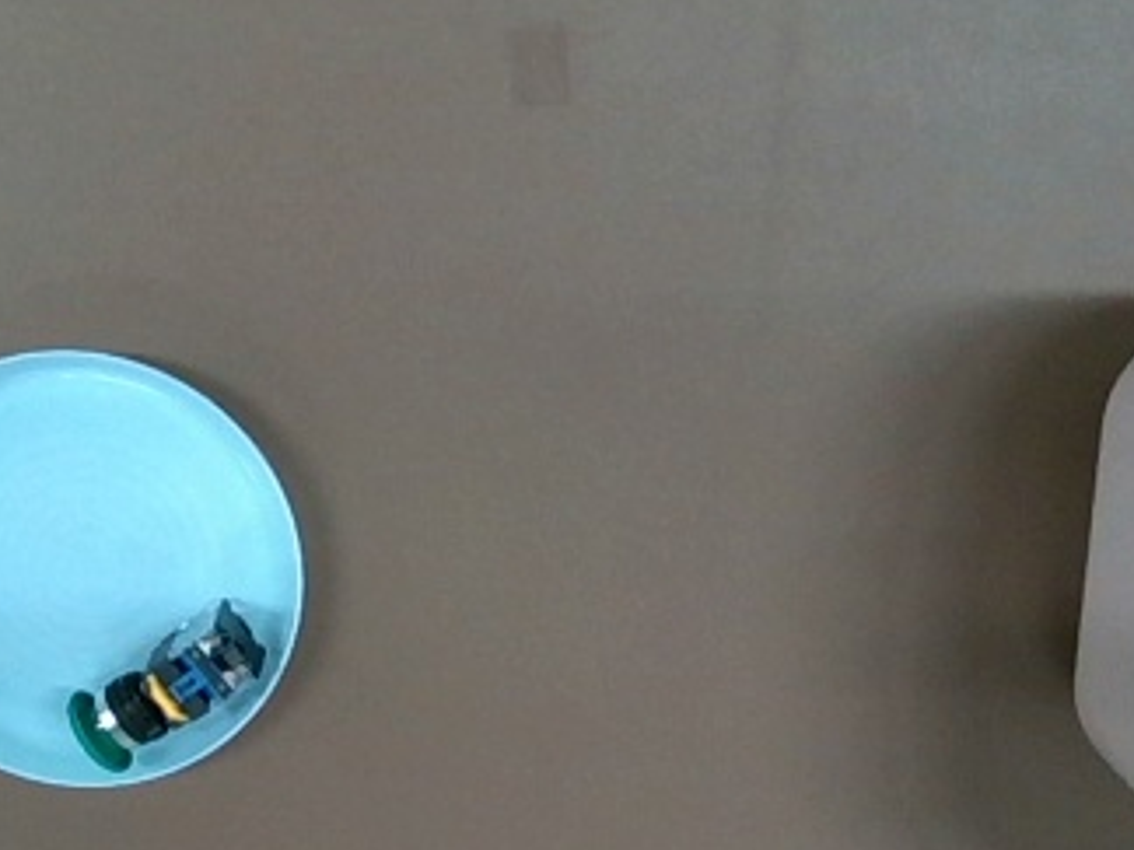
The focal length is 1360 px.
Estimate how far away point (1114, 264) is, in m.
0.529
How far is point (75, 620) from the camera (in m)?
0.575
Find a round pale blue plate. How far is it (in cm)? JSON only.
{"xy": [68, 501], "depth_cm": 56.3}
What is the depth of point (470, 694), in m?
0.580
